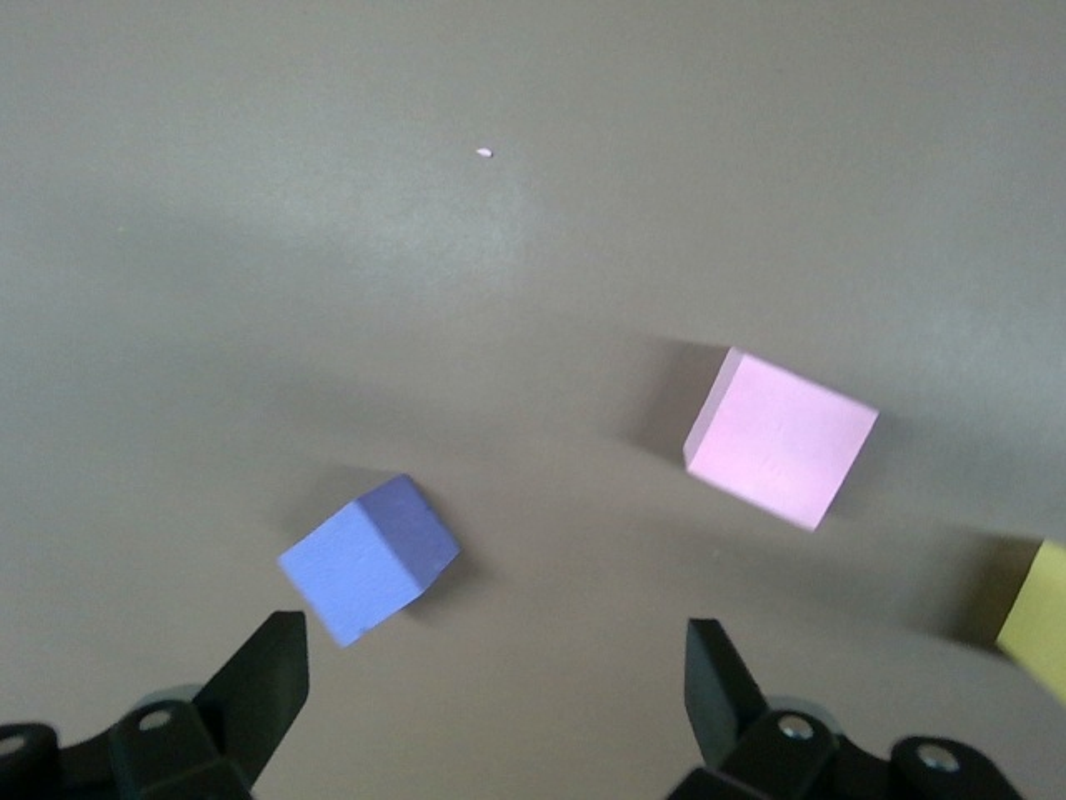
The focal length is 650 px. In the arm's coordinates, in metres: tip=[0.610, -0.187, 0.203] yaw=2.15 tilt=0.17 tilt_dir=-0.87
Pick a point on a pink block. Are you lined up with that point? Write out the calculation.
Pink block: pixel (775, 440)
Going straight down, the gripper lands at: (582, 477)
Gap right in the image ≈ 0.093 m
Gap up in the image ≈ 0.031 m
Image right, in the arm's axes = (cos(yaw), sin(yaw)) = (cos(2.15), sin(2.15)) = (-0.547, 0.837)
Image up, in the arm's axes = (-sin(yaw), cos(yaw)) = (-0.837, -0.547)
Move = gap right × image right + gap up × image up = 0.093 × (-0.547, 0.837) + 0.031 × (-0.837, -0.547) = (-0.077, 0.061) m
New position = tip + move = (0.610, -0.187) + (-0.077, 0.061) = (0.533, -0.126) m
Distance to move = √((-0.077)² + 0.061²) = 0.098 m
Lined up (within 0.02 m)? 0.098 ≥ 0.02, so no
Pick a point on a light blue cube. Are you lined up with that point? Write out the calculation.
Light blue cube: pixel (387, 545)
Going straight down, the gripper lands at: (582, 477)
Gap right in the image ≈ -0.093 m
Gap up in the image ≈ -0.025 m
Image right, in the arm's axes = (cos(yaw), sin(yaw)) = (cos(2.15), sin(2.15)) = (-0.547, 0.837)
Image up, in the arm's axes = (-sin(yaw), cos(yaw)) = (-0.837, -0.547)
Move = gap right × image right + gap up × image up = -0.093 × (-0.547, 0.837) + (-0.025) × (-0.837, -0.547) = (0.072, -0.064) m
New position = tip + move = (0.610, -0.187) + (0.072, -0.064) = (0.682, -0.251) m
Distance to move = √(0.072² + (-0.064)²) = 0.096 m
Lined up (within 0.02 m)? 0.096 ≥ 0.02, so no
